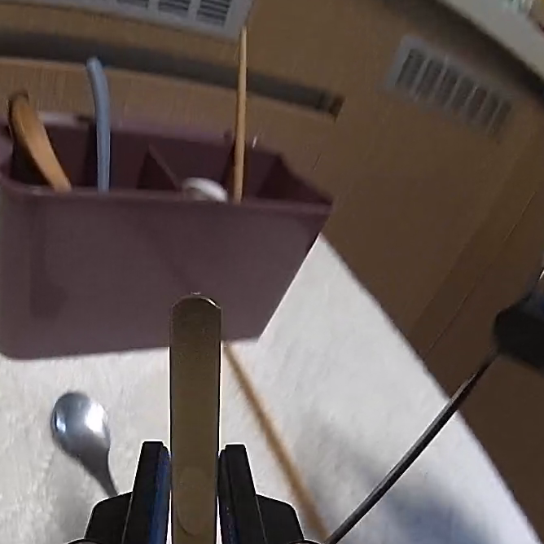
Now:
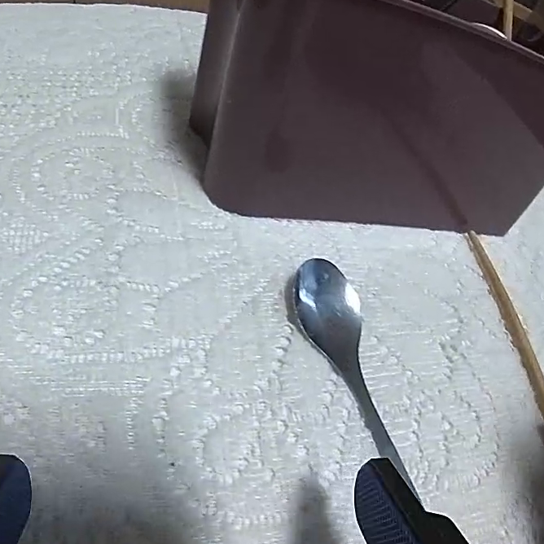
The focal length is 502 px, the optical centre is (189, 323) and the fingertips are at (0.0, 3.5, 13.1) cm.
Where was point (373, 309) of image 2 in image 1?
[123, 423]
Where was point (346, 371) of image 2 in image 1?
[98, 474]
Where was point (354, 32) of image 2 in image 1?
[80, 224]
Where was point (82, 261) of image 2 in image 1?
out of view
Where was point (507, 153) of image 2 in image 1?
[239, 279]
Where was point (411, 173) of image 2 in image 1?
[162, 304]
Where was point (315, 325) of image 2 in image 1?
[69, 444]
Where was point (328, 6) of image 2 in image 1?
[57, 211]
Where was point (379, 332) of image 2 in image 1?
[128, 440]
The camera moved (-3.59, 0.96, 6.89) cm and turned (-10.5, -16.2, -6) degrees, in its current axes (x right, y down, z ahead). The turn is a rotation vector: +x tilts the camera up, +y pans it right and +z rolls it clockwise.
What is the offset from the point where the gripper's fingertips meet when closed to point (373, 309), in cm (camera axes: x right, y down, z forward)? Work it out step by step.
Match in image 1: (123, 423)
Lens distortion: too large to triangulate
Estimated depth: about 18.6 cm
Right of the camera: about 7.1 cm
Down from the camera: about -0.6 cm
Offset = (right, down, depth) - fingertips = (7.1, -0.6, 18.6) - (0.0, 3.5, 13.1) = (7.1, -4.1, 5.5) cm
Would the fingertips close on that exact spot? no
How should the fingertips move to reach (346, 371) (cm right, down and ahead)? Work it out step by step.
Match in image 1: (98, 474)
Lens distortion: too large to triangulate
Estimated depth: about 16.7 cm
Right of the camera: about 5.4 cm
Down from the camera: about 1.7 cm
Offset = (right, down, depth) - fingertips = (5.4, 1.7, 16.7) - (0.0, 3.5, 13.1) = (5.4, -1.8, 3.6) cm
Would the fingertips close on that exact spot? no
